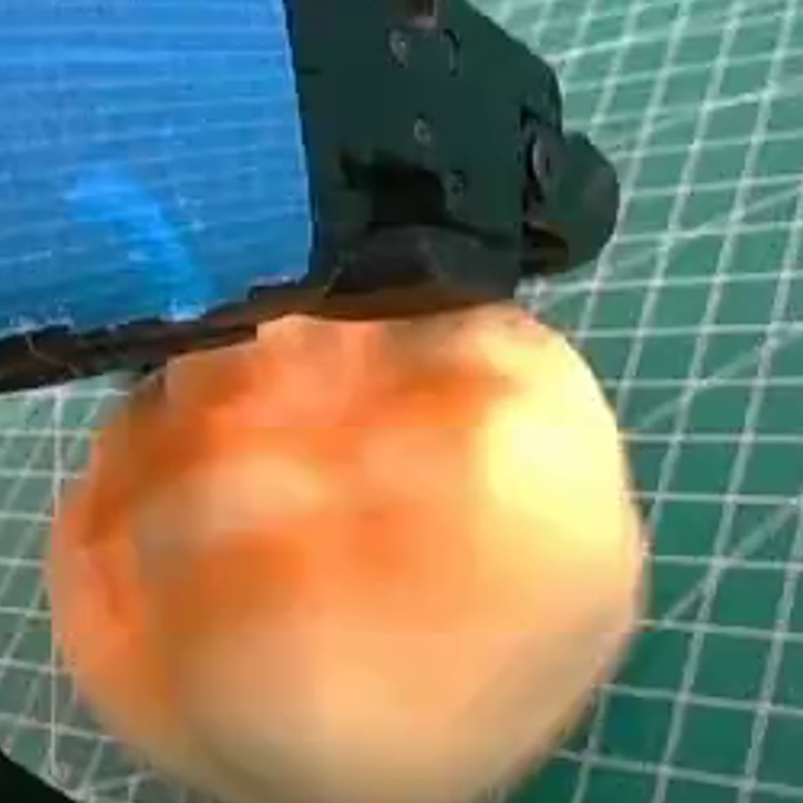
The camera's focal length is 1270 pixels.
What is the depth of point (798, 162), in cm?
19.0
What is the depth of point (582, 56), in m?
0.230
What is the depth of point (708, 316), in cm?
18.3
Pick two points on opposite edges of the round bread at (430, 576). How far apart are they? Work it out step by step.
True span ~ 7.2 cm
Edge pixels: (50, 596), (647, 566)
Span in the image = sqrt((647 - 50)**2 + (596 - 566)**2) = 598 px
